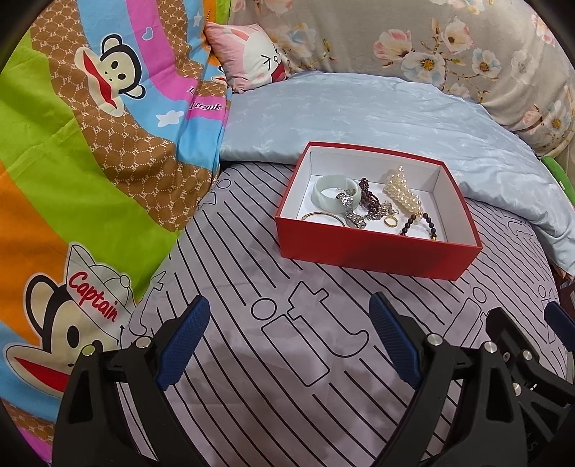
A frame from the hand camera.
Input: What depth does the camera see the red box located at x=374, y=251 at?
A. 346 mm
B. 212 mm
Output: B.
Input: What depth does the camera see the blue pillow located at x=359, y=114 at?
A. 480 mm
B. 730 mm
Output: A.
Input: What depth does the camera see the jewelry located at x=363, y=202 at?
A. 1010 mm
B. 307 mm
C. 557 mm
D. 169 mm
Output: B.
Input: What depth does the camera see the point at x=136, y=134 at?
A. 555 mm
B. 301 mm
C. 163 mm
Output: B.
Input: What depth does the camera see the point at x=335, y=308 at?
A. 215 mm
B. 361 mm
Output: A.
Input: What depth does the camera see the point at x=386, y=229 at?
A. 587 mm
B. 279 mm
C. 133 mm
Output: B.
